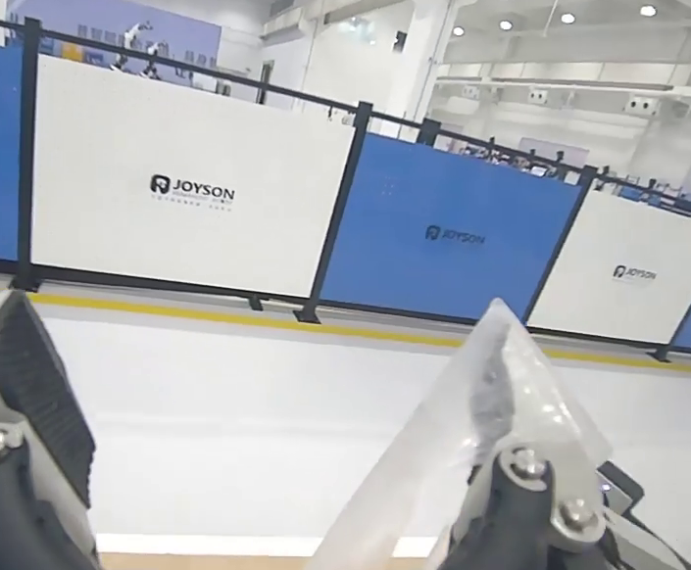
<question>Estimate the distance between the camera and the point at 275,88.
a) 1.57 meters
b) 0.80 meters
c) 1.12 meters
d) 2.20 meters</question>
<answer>d</answer>
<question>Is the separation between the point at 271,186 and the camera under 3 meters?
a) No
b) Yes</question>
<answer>b</answer>
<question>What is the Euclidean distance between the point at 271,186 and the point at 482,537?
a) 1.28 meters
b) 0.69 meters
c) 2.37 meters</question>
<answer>c</answer>
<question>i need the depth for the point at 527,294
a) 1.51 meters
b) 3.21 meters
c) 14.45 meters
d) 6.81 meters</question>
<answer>b</answer>
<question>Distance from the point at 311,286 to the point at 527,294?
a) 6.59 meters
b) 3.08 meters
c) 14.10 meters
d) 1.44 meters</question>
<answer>d</answer>
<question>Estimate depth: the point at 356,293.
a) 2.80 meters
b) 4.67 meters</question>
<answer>a</answer>
